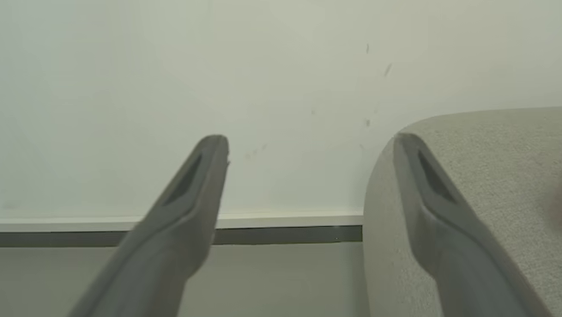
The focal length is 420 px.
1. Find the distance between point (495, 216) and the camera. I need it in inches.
That's 13.2 in.
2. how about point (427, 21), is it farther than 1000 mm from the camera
no
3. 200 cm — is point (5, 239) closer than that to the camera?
yes
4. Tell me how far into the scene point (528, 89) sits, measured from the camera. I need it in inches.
I'd estimate 24.6 in.
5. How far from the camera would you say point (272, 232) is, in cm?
About 82.6 cm.
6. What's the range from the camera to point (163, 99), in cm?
70.6 cm from the camera.
